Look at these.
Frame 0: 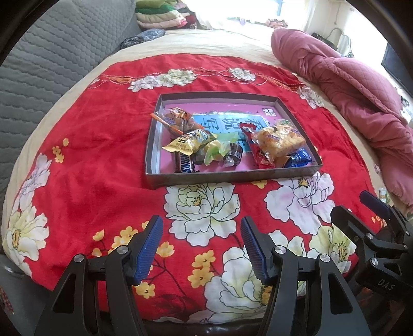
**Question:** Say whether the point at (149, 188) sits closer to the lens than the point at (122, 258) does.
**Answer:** no

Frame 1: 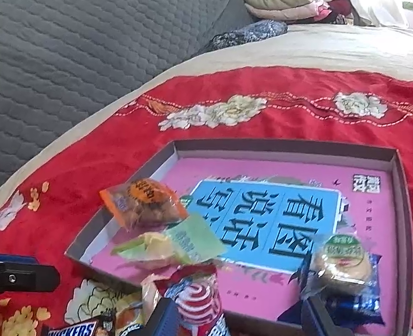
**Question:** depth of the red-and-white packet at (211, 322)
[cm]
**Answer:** 14.0 centimeters

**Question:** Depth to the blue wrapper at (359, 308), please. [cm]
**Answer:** 13.5 centimeters

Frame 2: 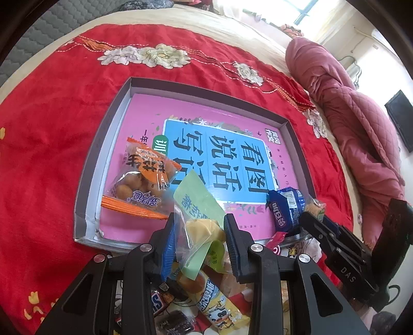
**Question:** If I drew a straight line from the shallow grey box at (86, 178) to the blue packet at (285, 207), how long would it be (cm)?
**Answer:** 22.9 centimeters

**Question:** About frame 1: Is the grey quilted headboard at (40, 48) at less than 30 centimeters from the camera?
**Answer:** no

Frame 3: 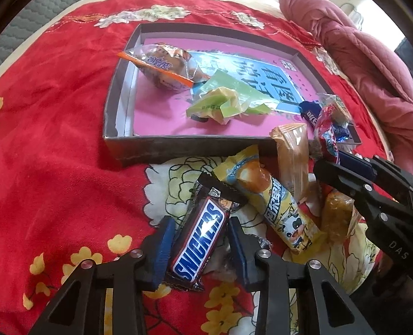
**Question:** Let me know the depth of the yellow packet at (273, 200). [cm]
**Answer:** 11.5 centimeters

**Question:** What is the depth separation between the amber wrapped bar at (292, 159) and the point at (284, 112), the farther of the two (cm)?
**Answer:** 6.9 centimeters

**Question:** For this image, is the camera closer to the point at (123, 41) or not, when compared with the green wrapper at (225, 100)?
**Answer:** no

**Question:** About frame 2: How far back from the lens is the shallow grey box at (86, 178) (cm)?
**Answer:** 12.1 centimeters

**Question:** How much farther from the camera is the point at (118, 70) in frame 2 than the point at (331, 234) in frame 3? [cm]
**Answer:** 9.7 centimeters

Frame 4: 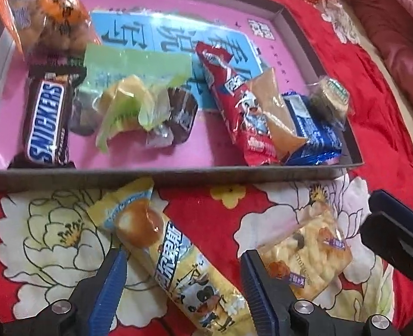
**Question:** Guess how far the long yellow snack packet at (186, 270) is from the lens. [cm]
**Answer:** 12.8 centimeters

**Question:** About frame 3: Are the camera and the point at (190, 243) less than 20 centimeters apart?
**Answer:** yes

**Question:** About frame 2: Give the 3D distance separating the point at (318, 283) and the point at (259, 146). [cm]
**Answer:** 23.0 centimeters

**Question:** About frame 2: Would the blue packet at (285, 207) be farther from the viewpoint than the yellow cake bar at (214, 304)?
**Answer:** yes

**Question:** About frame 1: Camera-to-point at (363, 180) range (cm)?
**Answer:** 27.5 centimeters

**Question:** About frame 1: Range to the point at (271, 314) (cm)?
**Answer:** 17.6 centimeters

